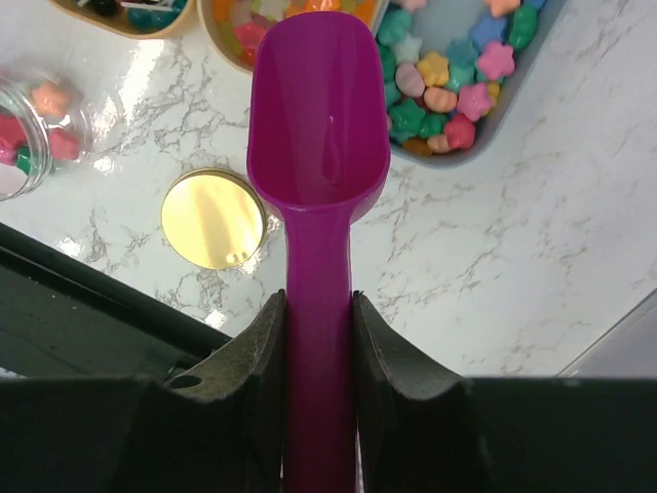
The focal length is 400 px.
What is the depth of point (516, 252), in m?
0.351
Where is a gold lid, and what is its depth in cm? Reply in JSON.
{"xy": [213, 215], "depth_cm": 32.0}
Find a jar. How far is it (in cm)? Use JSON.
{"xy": [55, 141], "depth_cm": 28.5}
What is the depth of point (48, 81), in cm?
27.7
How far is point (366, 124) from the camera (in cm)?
12.2
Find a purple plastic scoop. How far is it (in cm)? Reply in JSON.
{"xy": [318, 161], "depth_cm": 12.1}
